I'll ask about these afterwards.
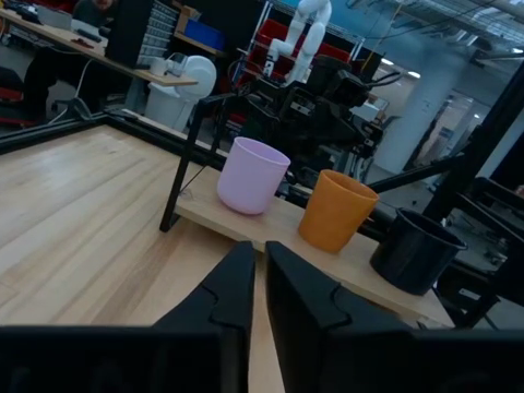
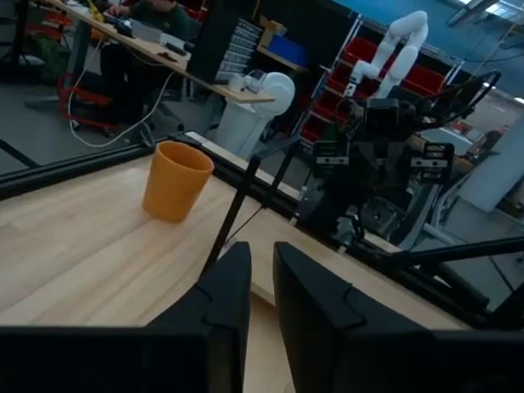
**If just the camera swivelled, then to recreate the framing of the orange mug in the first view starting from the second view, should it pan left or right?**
left

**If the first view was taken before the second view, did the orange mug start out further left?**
no

